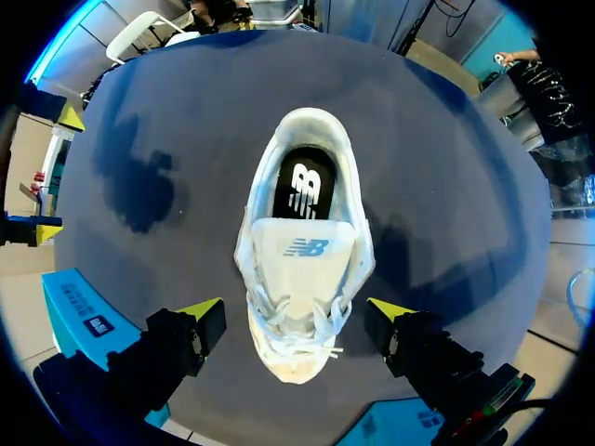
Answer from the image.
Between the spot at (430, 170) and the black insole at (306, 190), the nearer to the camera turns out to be the black insole at (306, 190).
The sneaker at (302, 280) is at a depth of 5.3 in.
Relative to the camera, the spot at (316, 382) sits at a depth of 9.1 in.
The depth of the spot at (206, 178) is 9.5 in.
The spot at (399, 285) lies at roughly 9.0 in from the camera.
